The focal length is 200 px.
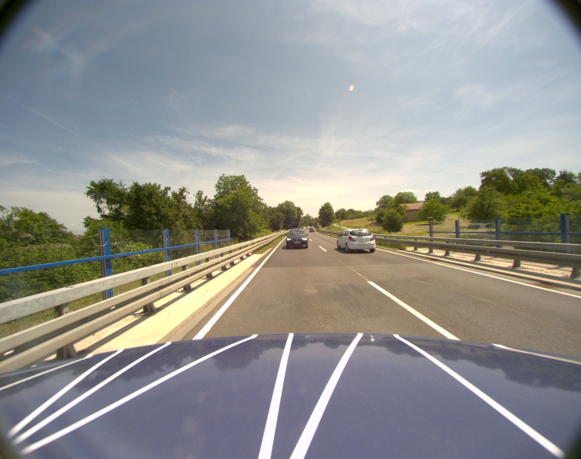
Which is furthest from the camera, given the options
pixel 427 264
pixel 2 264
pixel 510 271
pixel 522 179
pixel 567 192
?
pixel 522 179

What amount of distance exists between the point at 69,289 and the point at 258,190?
1157 inches

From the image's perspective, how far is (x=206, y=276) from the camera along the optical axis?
5566 mm

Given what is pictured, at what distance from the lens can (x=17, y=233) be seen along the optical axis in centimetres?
1176

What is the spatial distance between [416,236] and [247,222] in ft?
105

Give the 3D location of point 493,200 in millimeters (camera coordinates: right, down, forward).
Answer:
(39653, -6202, 40028)

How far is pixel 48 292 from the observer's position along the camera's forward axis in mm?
10552

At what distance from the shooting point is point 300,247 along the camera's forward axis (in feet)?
56.0

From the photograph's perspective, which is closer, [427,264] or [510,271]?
[510,271]

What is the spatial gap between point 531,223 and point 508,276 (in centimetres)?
2226

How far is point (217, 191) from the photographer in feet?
123

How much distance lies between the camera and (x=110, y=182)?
21.1 metres

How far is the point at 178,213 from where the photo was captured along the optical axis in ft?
79.0

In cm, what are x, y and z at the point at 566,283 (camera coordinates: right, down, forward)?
(733, 139, 543)

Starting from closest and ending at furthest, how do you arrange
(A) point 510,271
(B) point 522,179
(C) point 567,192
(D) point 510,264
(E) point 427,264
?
(D) point 510,264 → (A) point 510,271 → (E) point 427,264 → (C) point 567,192 → (B) point 522,179

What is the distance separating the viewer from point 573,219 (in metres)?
18.5

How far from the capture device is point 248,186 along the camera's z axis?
1537 inches

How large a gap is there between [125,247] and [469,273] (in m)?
23.0

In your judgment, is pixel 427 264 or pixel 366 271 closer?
pixel 366 271

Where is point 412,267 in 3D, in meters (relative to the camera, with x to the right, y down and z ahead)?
(5.33, 1.56, 8.98)

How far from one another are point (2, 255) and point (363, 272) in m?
18.0

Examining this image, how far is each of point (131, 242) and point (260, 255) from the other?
13577 mm

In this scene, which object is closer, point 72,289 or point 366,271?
point 366,271
